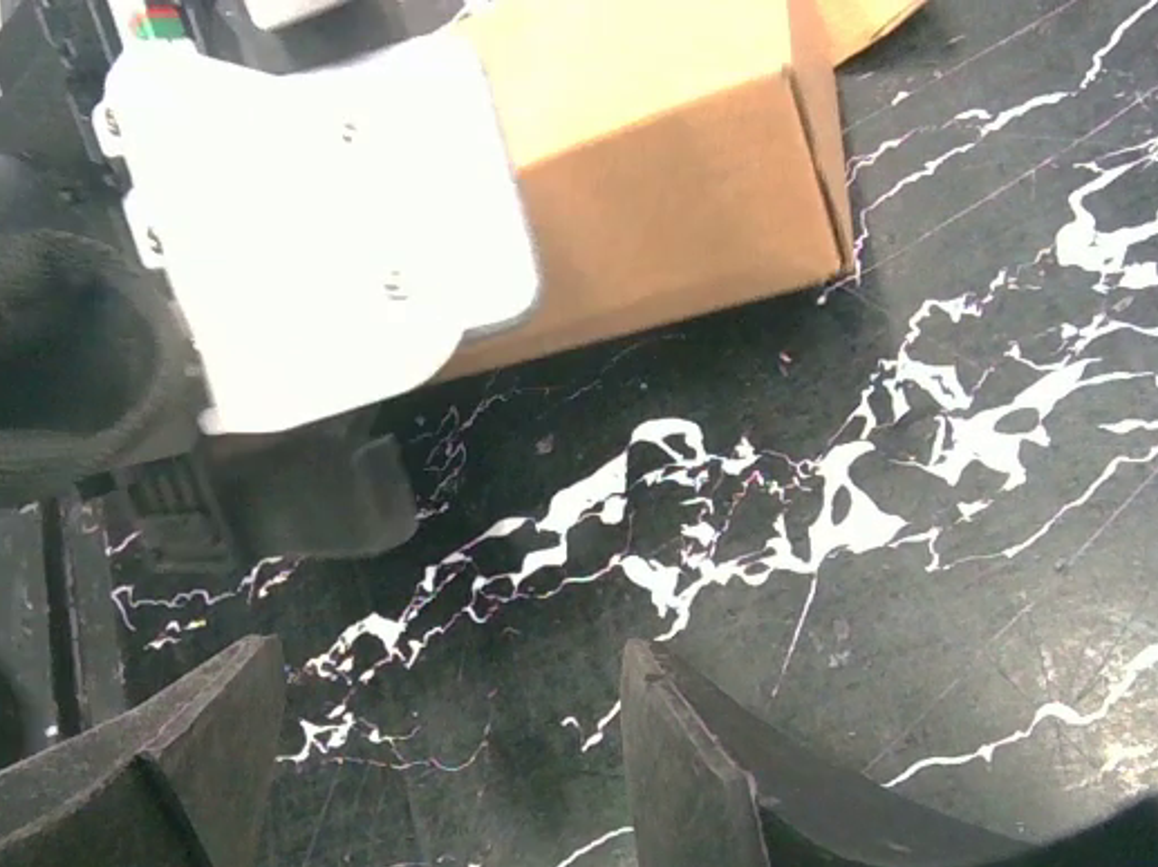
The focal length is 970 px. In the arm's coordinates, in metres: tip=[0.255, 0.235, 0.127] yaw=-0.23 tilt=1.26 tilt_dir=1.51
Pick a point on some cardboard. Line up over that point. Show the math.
Cardboard: at (664, 95)
Spot straight below the gripper: (666, 748)
Error right in the picture ≈ 0.032 m
Error up in the picture ≈ 0.126 m
Picture right, in the arm's axes = (cos(yaw), sin(yaw)) = (cos(-0.23), sin(-0.23)) = (0.974, -0.228)
Picture up, in the arm's axes = (-sin(yaw), cos(yaw)) = (0.228, 0.974)
Move = error right × picture right + error up × picture up = 0.032 × (0.974, -0.228) + 0.126 × (0.228, 0.974) = (0.060, 0.115) m
New position = tip + move = (0.255, 0.235) + (0.060, 0.115) = (0.315, 0.350) m
Length of the move = √(0.060² + 0.115²) = 0.130 m
Lined up to begin with (within 0.02 m)? 0.130 ≥ 0.02, so no
